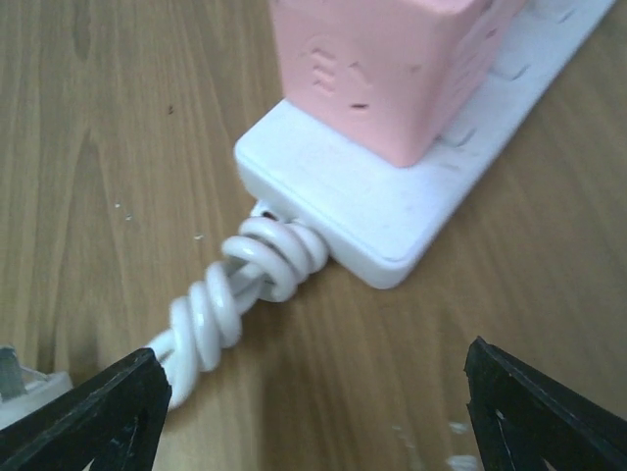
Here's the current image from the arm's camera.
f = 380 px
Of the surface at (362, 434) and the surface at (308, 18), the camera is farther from the surface at (362, 434).
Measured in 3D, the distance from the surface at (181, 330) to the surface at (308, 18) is 3.9 inches.
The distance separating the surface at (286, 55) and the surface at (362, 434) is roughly 5.1 inches.
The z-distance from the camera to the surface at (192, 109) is 7.4 inches.
